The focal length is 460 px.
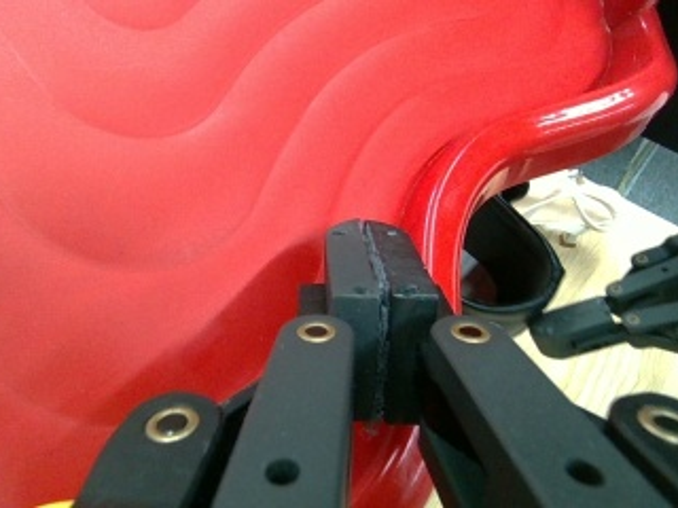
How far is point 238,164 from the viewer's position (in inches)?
4.65

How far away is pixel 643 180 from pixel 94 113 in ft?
5.700

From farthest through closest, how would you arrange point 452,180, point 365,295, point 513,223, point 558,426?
point 513,223 > point 452,180 > point 365,295 > point 558,426

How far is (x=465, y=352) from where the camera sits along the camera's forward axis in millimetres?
69

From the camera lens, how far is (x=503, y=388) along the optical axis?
2.41 inches

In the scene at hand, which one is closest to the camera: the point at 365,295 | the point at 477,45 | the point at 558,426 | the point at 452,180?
the point at 558,426

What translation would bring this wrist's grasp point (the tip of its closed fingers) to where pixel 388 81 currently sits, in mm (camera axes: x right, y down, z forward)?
(10, -54, 27)

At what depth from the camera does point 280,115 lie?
0.124m

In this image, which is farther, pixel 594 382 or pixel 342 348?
pixel 594 382

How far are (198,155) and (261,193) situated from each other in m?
0.019

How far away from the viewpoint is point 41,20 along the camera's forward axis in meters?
0.094

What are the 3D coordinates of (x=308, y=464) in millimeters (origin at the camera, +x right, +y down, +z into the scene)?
(-3, 23, 50)

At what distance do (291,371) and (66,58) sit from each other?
0.086 meters

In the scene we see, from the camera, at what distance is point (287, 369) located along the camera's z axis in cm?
6.5

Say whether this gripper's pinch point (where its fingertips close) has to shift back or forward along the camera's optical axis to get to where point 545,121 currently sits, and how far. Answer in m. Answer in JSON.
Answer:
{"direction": "forward", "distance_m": 0.024}

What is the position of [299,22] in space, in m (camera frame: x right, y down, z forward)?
(-0.011, -0.064, 0.127)

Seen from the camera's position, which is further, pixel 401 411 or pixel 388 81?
pixel 388 81

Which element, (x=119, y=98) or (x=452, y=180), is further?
(x=452, y=180)

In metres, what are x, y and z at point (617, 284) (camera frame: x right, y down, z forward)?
(0.151, 0.017, 0.256)

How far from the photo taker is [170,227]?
10.9 cm

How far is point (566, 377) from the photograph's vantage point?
1.411ft

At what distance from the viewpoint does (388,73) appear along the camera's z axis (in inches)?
5.48

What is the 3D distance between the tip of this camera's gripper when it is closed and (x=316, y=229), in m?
0.018

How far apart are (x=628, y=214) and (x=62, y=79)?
1.958 feet

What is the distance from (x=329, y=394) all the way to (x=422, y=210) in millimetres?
66

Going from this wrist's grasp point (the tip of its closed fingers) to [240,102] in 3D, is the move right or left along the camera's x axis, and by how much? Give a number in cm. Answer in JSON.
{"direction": "left", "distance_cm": 3.0}
